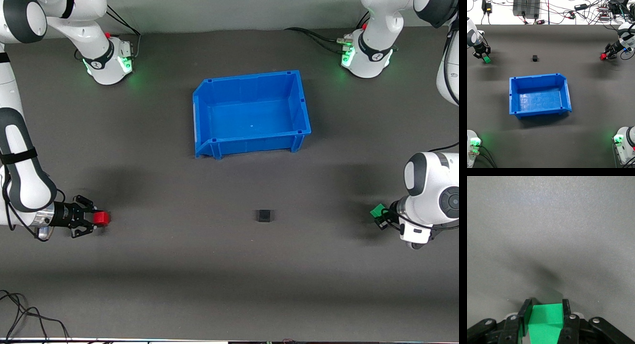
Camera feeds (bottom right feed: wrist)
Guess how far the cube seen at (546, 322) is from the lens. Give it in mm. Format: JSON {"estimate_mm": 130}
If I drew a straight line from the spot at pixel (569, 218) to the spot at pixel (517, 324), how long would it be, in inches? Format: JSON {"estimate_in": 4}
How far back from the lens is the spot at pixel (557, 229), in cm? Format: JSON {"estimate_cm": 14}
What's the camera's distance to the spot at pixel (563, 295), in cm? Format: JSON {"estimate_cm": 16}
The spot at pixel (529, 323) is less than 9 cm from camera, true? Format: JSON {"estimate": false}
